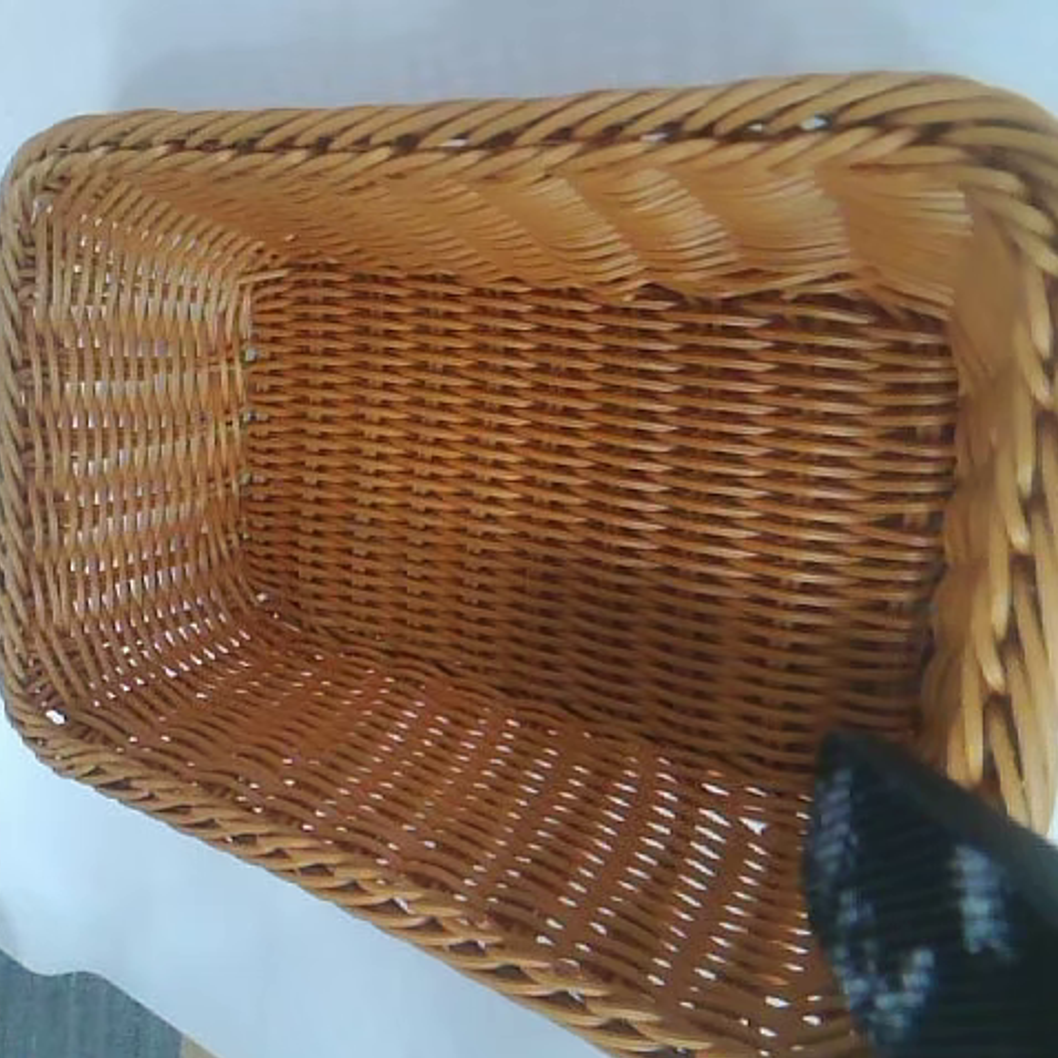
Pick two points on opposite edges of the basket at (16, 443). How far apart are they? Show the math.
Actual size ≈ 18.8 cm
Edges: (542, 100), (542, 1012)
Size in pixels = 1012 − 100 = 912 px
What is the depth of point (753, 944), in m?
0.24
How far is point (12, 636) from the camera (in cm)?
34.8
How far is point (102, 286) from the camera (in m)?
0.34
